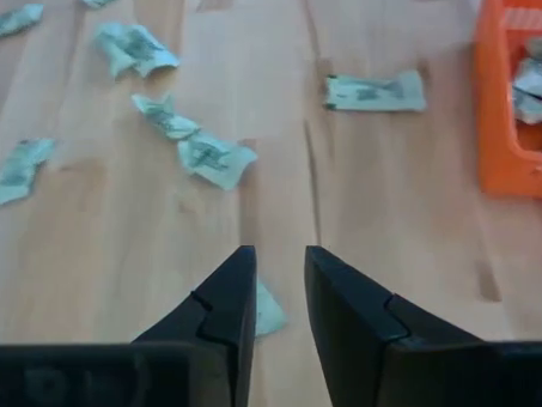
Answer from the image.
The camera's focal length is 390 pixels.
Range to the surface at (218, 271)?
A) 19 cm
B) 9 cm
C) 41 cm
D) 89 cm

B) 9 cm

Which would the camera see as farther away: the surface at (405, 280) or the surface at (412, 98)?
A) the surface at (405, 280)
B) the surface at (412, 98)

B) the surface at (412, 98)

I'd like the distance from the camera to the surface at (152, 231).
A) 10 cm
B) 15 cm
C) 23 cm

C) 23 cm

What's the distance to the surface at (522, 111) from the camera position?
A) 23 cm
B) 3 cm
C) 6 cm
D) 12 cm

A) 23 cm

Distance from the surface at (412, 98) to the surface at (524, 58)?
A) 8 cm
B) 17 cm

A) 8 cm

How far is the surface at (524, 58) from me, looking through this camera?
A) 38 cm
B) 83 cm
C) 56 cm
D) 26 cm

D) 26 cm

